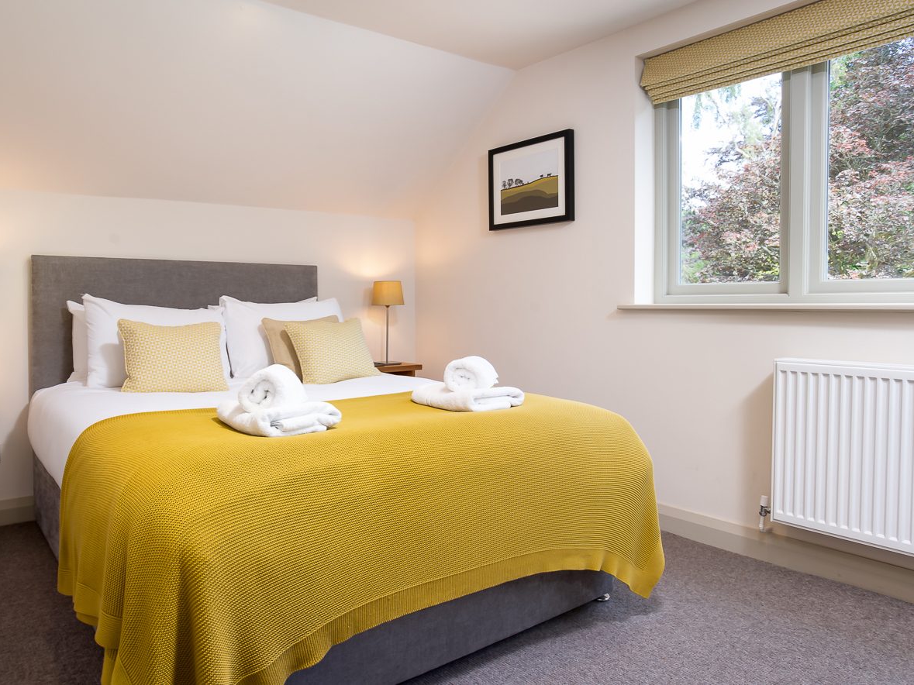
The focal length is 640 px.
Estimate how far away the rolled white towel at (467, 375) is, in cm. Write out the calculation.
Endpoints: (443, 380), (498, 375)
Real size ≈ 20.3 cm
Apparent size = √((498 − 443)² + (380 − 375)²) = 55 px
Depth = focal length × real size / apparent size = 640 × 20.3 / 55 = 236.2 cm
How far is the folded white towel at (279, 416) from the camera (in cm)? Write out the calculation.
Endpoints: (217, 417), (341, 419)
Real size ≈ 35.9 cm
Apparent size = √((341 − 217)² + (419 − 417)²) = 124 px
Depth = focal length × real size / apparent size = 640 × 35.9 / 124 = 185.3 cm
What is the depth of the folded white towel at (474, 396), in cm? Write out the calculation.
Endpoints: (411, 395), (524, 400)
Real size ≈ 39.1 cm
Apparent size = √((524 − 411)² + (400 − 395)²) = 113 px
Depth = focal length × real size / apparent size = 640 × 39.1 / 113 = 221.5 cm
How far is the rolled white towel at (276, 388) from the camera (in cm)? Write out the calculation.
Endpoints: (237, 396), (302, 384)
Real size ≈ 20.4 cm
Apparent size = √((302 − 237)² + (396 − 384)²) = 66 px
Depth = focal length × real size / apparent size = 640 × 20.4 / 66 = 197.8 cm
